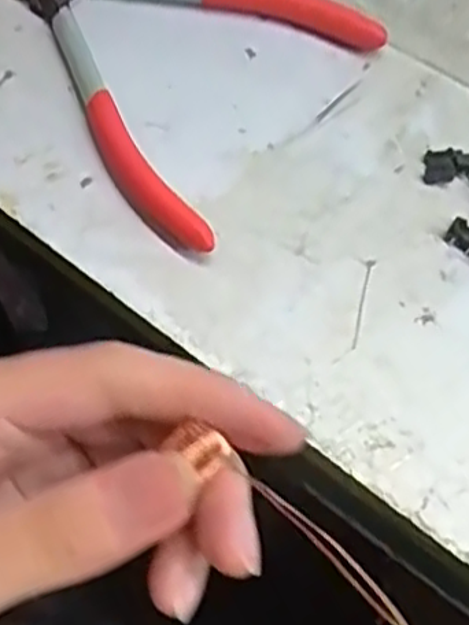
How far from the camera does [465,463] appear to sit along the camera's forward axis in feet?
0.86

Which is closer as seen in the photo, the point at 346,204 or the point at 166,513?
the point at 166,513

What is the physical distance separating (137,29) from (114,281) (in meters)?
0.11

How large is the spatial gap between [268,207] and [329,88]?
57 millimetres

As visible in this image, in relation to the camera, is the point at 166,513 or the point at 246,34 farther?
the point at 246,34

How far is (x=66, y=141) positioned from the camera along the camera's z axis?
28.6 cm

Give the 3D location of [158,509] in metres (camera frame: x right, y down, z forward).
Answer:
(-0.016, 0.042, 0.170)

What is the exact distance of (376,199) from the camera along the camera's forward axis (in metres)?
0.30

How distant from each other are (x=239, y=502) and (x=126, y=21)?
20.3 cm

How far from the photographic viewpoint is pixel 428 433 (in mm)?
263

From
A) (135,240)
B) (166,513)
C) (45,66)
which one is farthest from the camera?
(45,66)

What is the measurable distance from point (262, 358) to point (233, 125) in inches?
3.59

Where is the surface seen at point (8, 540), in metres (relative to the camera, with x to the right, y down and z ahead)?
(-0.049, 0.050, 0.171)

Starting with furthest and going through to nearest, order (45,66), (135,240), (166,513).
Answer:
(45,66)
(135,240)
(166,513)

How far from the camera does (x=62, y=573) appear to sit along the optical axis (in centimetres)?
17.1

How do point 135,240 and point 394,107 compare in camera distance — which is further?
point 394,107

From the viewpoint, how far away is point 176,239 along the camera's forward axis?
0.27 metres

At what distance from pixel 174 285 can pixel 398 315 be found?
0.245 ft

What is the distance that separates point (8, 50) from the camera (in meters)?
0.30

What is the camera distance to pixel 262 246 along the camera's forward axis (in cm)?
28.1

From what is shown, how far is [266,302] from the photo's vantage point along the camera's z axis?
10.71 inches

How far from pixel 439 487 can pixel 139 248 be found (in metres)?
0.12

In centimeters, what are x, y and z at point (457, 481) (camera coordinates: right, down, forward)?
(6.7, 5.2, 25.9)
